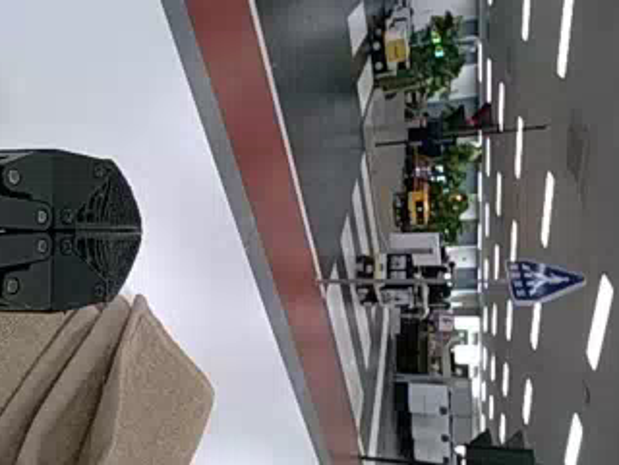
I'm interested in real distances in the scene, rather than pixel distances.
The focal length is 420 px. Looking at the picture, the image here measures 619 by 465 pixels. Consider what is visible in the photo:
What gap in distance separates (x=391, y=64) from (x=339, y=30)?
3259 mm

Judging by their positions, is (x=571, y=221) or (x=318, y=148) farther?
(x=571, y=221)

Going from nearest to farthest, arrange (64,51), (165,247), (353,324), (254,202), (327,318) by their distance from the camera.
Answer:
(64,51), (165,247), (254,202), (327,318), (353,324)

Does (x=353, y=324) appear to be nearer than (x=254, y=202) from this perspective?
No

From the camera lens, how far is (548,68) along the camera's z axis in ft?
20.614

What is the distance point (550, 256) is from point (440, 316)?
4263 mm

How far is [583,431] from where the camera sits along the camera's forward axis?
225.35 inches

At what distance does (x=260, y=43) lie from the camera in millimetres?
2815

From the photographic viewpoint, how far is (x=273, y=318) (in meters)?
2.816

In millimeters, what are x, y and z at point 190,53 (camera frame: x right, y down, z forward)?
(-570, -856, 1956)

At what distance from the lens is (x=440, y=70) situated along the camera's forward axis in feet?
28.196

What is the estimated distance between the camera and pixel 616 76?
4.143m

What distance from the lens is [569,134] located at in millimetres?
5608

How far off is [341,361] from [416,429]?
527.0 centimetres

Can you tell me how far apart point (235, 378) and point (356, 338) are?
16.853 ft

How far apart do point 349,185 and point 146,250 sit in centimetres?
526.3

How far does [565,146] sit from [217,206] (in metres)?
6.401

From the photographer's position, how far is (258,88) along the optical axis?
274.9 cm

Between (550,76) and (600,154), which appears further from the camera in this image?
(550,76)

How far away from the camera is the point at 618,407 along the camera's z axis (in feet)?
15.316

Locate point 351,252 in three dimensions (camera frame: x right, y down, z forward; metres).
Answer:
(0.518, 0.259, 5.409)

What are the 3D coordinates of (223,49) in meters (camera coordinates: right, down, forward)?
(-0.480, -1.016, 2.287)

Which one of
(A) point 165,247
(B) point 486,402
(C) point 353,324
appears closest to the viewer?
(A) point 165,247
